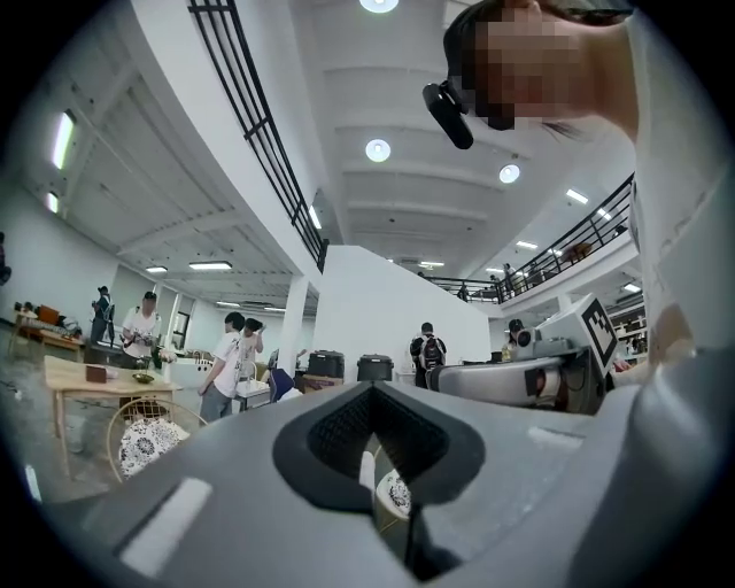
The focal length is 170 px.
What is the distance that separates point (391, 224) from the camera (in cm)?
649.0

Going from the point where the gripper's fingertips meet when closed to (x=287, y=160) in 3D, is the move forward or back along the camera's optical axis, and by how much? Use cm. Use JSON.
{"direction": "forward", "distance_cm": 200.2}

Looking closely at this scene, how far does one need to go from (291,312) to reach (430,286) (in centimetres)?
297.4

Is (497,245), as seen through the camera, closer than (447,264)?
Yes

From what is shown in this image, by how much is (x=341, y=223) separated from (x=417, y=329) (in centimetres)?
419.4

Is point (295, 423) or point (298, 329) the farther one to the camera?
point (298, 329)

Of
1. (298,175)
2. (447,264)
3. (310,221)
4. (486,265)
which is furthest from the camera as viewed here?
(447,264)

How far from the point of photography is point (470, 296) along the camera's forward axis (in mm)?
5898

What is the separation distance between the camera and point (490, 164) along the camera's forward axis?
12.360 ft

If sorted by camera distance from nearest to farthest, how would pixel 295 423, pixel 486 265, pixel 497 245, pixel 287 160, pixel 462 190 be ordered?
pixel 295 423 < pixel 287 160 < pixel 462 190 < pixel 497 245 < pixel 486 265

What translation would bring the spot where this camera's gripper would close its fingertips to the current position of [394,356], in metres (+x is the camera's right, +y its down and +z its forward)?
(0.499, 1.174, 3.248)

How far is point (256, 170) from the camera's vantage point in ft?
4.623

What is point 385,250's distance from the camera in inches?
315.47

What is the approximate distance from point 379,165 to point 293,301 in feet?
14.730

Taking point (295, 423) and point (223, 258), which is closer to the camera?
point (295, 423)

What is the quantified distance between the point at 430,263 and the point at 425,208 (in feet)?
10.957

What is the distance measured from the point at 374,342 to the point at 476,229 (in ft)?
20.605

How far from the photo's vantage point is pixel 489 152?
3424 mm

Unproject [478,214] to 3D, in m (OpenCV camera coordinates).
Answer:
(4.084, -3.065, 5.520)

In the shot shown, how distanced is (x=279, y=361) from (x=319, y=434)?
297.9 cm

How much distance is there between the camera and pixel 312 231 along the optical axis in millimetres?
3646

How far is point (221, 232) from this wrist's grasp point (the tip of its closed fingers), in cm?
328.7

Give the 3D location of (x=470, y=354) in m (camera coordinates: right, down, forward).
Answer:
(2.179, 1.266, 3.331)

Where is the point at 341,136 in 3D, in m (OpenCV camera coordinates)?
(-0.724, -4.204, 3.568)

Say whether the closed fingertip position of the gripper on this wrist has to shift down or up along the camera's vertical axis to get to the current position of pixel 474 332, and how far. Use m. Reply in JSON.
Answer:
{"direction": "down", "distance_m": 0.772}

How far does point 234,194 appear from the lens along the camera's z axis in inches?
50.10

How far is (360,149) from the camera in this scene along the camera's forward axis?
3.940m
